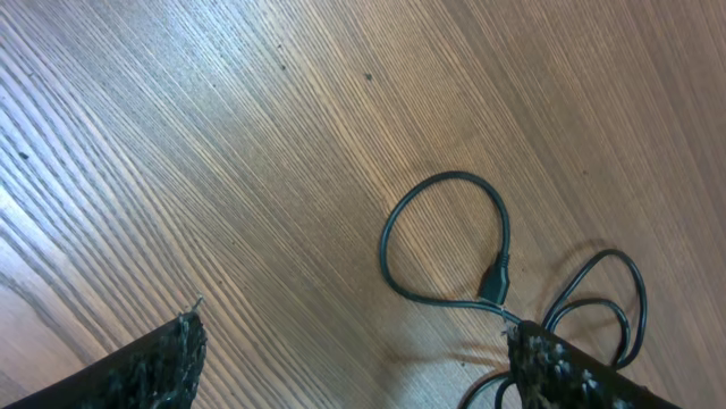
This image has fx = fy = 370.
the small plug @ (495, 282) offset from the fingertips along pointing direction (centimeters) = 18.8
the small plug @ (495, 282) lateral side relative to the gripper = right
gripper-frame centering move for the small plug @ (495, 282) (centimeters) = right by 11.5, down by 12.9
